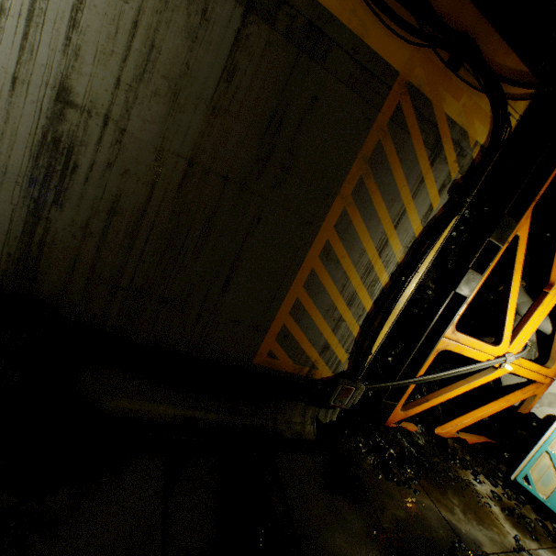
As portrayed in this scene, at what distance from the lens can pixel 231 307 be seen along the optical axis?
13.6 feet

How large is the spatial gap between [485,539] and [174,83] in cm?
787

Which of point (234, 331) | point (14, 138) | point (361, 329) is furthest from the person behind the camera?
point (361, 329)

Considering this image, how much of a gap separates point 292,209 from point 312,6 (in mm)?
2129

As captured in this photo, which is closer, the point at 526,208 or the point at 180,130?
the point at 180,130

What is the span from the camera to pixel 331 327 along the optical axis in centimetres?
478

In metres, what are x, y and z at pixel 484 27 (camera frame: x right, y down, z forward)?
(2.63, -3.17, 3.71)

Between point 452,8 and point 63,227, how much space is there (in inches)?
205

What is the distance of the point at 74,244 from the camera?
330 cm

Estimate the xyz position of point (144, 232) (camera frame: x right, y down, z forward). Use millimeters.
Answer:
(-1572, -533, 3463)

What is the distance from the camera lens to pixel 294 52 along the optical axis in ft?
10.6

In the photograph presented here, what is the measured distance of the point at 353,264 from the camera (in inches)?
176

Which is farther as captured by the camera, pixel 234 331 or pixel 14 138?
pixel 234 331

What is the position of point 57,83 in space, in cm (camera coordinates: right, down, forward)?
(-208, -184, 277)

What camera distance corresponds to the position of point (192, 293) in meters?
3.90

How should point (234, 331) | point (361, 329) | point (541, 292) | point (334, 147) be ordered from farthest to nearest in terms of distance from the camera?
1. point (541, 292)
2. point (361, 329)
3. point (234, 331)
4. point (334, 147)

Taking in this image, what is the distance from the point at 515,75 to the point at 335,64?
2750mm

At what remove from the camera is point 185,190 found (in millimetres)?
3423

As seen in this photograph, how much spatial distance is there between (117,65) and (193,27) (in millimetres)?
830

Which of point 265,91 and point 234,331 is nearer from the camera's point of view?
point 265,91

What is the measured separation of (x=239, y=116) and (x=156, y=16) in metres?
1.11

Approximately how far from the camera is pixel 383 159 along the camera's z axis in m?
3.97

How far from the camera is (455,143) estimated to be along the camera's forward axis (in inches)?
165
